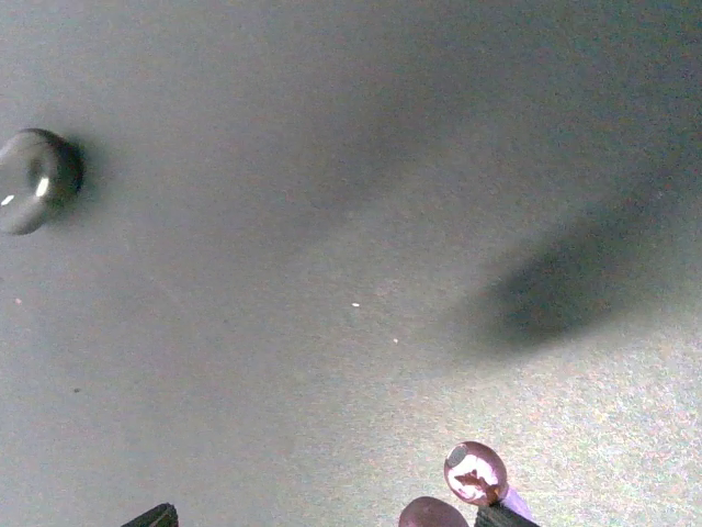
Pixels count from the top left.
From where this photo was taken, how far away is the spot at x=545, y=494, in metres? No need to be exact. It's about 0.15 m away.
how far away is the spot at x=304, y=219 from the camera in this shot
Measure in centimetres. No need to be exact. It's roughly 17 cm from the lens.
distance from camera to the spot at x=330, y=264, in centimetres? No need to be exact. Around 17 cm.
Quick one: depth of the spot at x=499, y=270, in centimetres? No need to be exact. It's 14 cm away.
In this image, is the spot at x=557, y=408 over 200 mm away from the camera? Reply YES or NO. NO
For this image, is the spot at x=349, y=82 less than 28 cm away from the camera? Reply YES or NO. YES
